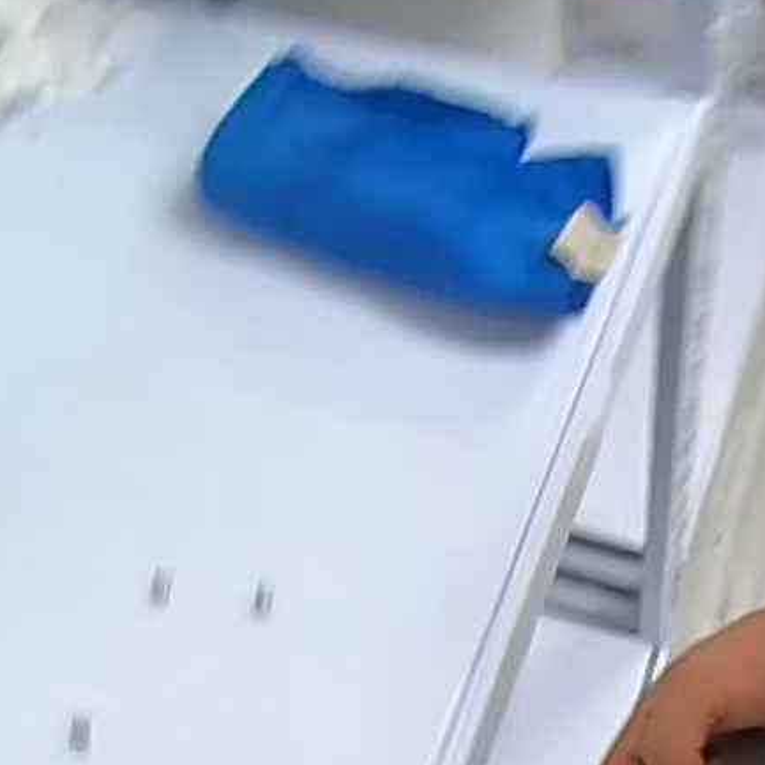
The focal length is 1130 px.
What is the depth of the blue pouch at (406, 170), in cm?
56.7
